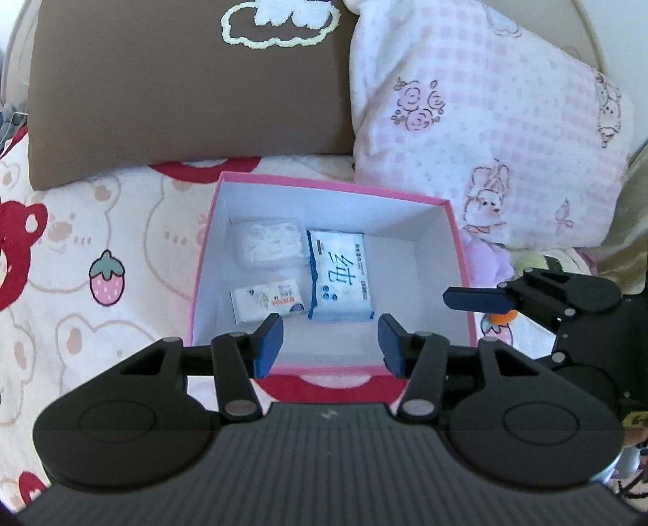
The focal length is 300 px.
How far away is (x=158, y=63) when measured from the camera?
1.006 feet

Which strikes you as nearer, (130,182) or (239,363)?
(239,363)

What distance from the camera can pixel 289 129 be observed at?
16.34 inches

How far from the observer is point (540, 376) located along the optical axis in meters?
0.06

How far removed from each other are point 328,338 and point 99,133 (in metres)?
0.45

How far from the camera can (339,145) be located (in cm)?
45.6

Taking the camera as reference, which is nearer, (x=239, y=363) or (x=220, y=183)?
(x=239, y=363)

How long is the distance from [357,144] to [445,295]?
0.27 m

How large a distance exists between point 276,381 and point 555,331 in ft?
0.95

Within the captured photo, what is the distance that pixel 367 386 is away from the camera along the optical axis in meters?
0.35

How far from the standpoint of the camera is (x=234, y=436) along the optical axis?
0.05 metres

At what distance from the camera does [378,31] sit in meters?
0.30

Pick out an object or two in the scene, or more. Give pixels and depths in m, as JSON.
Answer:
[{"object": "small white tissue pack", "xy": [267, 302], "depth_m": 0.349}, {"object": "bear-print bedsheet", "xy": [101, 251], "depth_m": 0.346}, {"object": "brown cushion", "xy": [182, 93], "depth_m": 0.341}, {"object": "pink box", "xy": [456, 251], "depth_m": 0.343}, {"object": "blue-and-white wipes pack", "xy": [339, 277], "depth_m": 0.383}, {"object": "pink-checked pillow", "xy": [486, 134], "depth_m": 0.364}]

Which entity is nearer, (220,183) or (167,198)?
(220,183)

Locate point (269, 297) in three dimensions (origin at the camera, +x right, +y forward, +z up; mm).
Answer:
(-68, 352, -57)

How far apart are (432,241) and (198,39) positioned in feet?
1.39

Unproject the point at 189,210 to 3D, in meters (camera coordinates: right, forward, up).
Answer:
(-0.198, 0.403, 0.057)

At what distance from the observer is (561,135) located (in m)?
0.37
